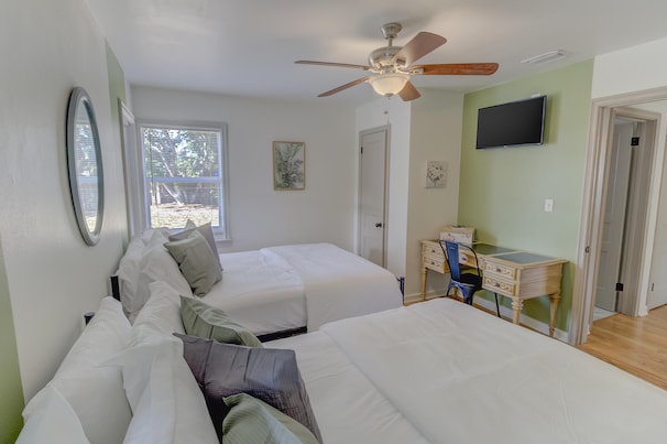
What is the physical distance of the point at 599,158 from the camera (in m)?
2.76

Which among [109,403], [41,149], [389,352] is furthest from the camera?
[389,352]

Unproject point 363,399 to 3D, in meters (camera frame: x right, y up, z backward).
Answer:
(0.11, -0.67, -1.26)

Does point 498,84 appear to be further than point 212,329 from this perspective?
Yes

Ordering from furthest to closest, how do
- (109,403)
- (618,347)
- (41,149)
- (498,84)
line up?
1. (498,84)
2. (618,347)
3. (41,149)
4. (109,403)

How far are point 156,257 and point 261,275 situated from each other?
87 centimetres

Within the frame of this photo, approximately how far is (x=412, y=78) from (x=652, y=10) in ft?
5.69

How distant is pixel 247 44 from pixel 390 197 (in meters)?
2.37

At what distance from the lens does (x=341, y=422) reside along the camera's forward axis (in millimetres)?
1146

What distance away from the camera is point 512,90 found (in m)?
3.34

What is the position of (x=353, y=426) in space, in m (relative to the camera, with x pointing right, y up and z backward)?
(0.07, -0.70, -1.13)

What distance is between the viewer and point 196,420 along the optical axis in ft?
2.57

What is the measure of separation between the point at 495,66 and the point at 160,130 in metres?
3.39

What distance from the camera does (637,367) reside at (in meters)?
2.60

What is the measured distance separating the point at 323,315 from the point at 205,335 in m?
1.35

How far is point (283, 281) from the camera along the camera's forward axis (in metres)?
2.58

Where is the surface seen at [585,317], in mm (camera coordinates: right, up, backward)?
(2233, -850, -2970)

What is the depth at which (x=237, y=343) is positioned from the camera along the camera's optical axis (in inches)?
46.6

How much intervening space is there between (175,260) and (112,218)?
0.48 metres

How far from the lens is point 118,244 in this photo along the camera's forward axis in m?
2.31

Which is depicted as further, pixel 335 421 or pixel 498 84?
pixel 498 84

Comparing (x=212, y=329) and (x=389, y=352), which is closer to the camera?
(x=212, y=329)

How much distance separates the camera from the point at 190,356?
1.02 meters
